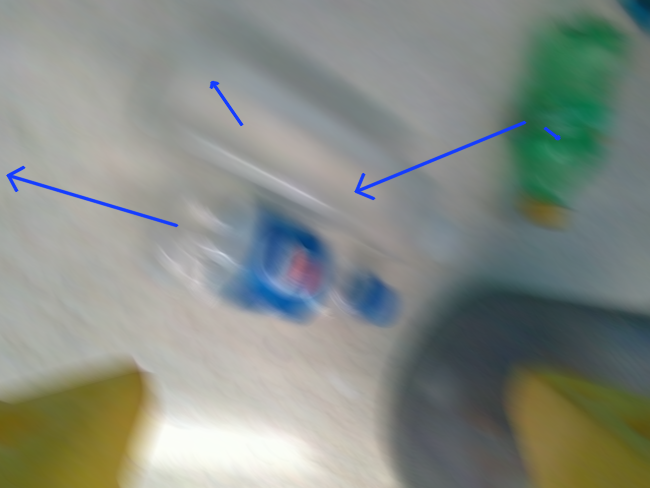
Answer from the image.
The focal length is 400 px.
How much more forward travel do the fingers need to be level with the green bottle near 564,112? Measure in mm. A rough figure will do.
245
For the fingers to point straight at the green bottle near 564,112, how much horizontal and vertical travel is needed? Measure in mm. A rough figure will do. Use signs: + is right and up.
176, 26
